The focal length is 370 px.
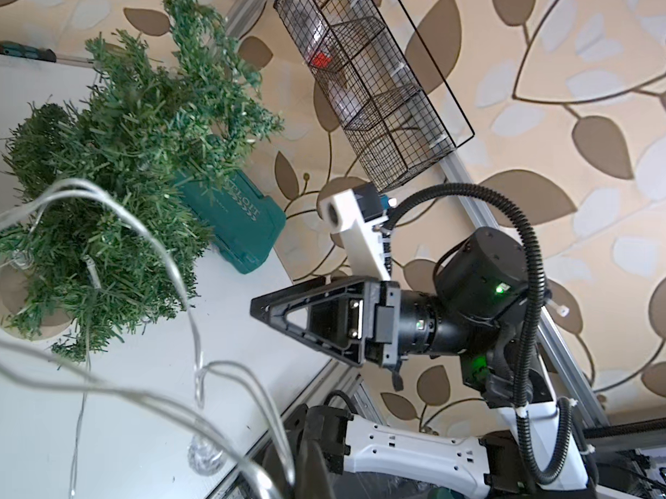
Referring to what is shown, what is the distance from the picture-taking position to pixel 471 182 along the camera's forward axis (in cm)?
68.2

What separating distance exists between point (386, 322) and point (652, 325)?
0.572 meters

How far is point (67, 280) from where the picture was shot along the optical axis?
10.95 inches

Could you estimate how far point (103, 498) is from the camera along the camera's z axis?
396 millimetres

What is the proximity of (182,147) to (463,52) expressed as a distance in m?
0.579

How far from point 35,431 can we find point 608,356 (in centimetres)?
85.0

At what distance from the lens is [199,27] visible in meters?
0.237

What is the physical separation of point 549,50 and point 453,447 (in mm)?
577

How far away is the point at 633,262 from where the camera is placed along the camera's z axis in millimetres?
622

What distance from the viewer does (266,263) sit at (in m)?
0.800

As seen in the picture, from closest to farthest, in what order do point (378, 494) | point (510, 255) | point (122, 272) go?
point (122, 272), point (510, 255), point (378, 494)

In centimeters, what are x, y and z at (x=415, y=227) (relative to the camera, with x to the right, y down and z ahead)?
(16.2, -4.1, 76.3)

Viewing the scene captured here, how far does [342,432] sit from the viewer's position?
1.775 ft

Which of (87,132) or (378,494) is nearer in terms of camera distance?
(87,132)

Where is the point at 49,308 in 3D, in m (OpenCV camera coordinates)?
(-0.240, 0.047, 0.283)

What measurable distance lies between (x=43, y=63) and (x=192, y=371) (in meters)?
0.549

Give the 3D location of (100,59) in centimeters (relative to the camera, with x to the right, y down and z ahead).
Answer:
(-16.9, -13.0, 25.0)

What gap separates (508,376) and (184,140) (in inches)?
13.09

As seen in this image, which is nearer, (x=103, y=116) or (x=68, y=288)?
(x=103, y=116)

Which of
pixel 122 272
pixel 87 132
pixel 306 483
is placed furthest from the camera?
pixel 122 272

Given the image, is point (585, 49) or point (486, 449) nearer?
point (486, 449)

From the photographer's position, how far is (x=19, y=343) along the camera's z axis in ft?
1.288

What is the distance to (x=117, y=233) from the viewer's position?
0.868 feet
